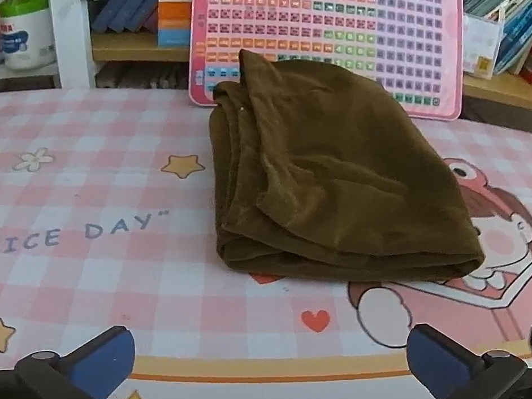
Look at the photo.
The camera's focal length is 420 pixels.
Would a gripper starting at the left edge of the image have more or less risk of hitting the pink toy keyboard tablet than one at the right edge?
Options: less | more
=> less
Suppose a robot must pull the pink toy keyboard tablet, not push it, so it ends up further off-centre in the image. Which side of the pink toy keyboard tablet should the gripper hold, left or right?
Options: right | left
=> right
